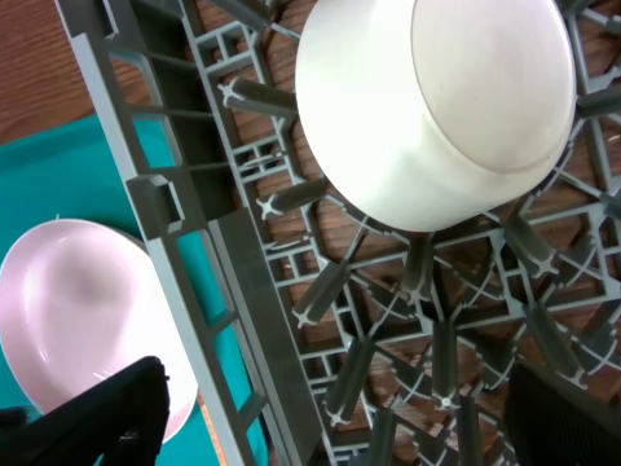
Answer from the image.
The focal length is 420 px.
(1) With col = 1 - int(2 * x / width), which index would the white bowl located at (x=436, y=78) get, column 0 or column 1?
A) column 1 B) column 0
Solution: B
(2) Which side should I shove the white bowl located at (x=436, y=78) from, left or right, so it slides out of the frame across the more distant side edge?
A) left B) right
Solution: B
